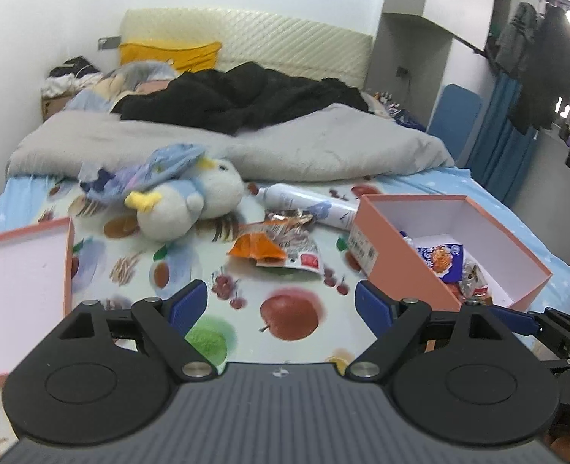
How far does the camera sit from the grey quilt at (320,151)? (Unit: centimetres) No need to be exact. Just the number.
75
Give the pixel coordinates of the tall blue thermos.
Not visible
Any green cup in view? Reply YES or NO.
NO
